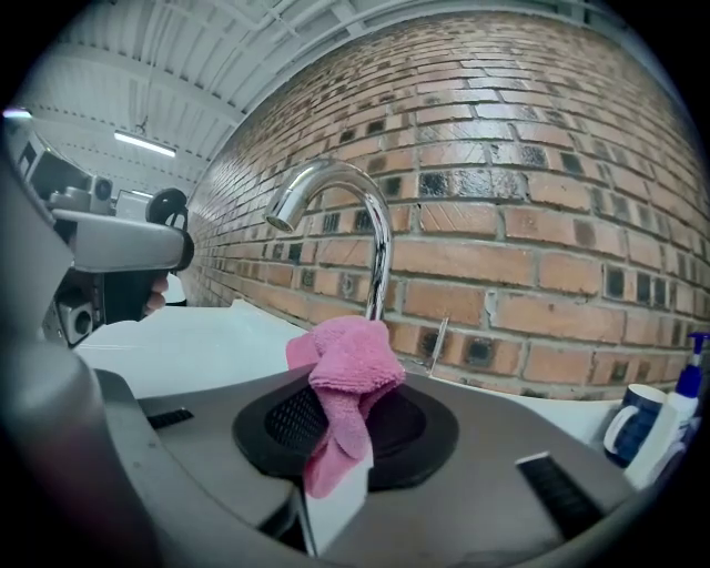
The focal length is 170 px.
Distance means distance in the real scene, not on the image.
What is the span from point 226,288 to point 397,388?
2.499 feet

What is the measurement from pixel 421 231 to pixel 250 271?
0.510 m

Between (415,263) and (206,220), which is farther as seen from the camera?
(206,220)

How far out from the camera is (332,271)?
0.322 metres

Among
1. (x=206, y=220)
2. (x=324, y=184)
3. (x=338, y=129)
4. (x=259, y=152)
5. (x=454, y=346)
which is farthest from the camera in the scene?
(x=206, y=220)

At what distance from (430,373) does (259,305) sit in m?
0.460

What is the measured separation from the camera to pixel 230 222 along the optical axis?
2.202 ft

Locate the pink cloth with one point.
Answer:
(342, 382)

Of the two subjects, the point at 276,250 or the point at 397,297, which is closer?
the point at 397,297

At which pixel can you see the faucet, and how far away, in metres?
[382,244], 0.182 metres

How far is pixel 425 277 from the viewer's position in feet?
0.762

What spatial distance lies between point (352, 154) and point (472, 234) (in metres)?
0.302

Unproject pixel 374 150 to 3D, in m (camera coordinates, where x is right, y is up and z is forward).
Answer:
(0.050, 0.275, 0.294)

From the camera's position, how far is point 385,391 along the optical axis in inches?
3.00

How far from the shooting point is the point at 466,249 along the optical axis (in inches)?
8.04

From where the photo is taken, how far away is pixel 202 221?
1.131 m

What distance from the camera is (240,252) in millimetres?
559

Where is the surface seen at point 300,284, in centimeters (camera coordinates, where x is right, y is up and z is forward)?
(-11.3, -0.6, 36.6)

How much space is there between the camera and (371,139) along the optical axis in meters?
0.301
